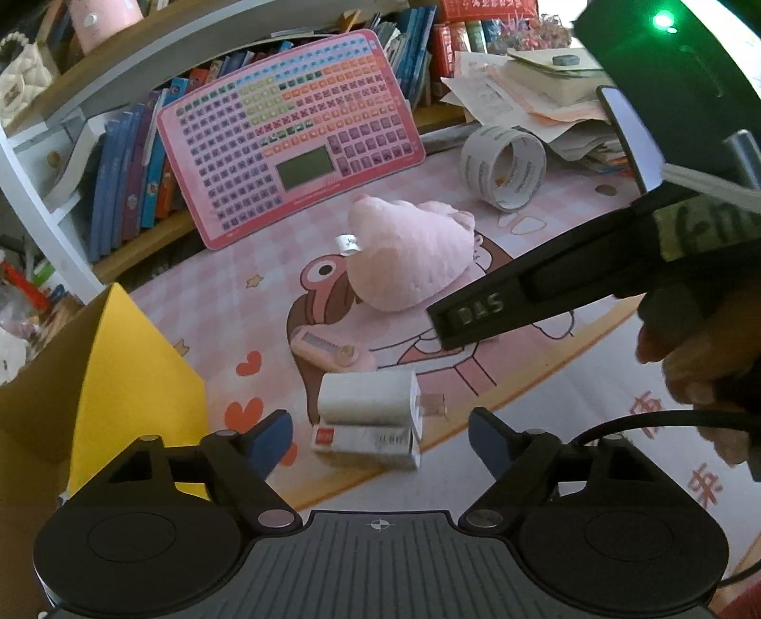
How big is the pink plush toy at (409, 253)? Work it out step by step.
Actual span ≈ 7.5 cm
Endpoints: (404, 309), (414, 204)
Apparent span = sqrt((414 - 404)^2 + (309 - 204)^2) = 105 px
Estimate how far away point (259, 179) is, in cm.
40.0
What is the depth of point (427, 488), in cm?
18.1
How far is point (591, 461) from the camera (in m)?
0.077
